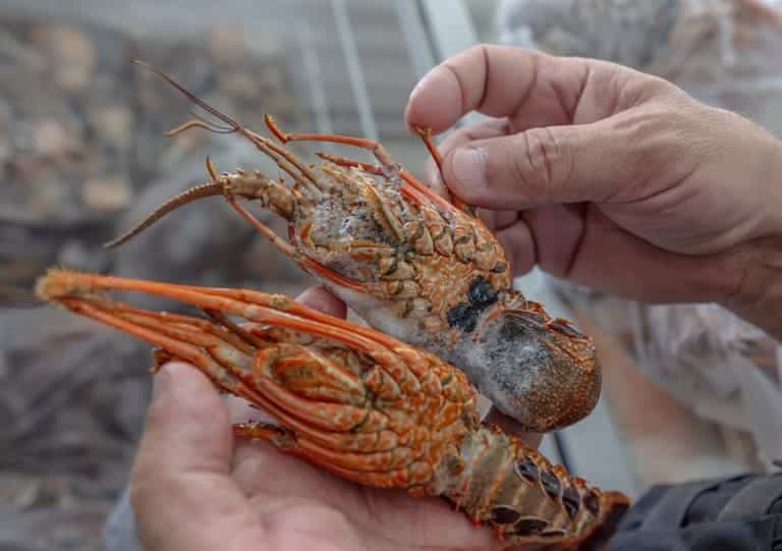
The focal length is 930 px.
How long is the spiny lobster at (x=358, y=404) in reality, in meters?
0.205 m
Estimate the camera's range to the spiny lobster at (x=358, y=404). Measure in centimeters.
30.5 cm
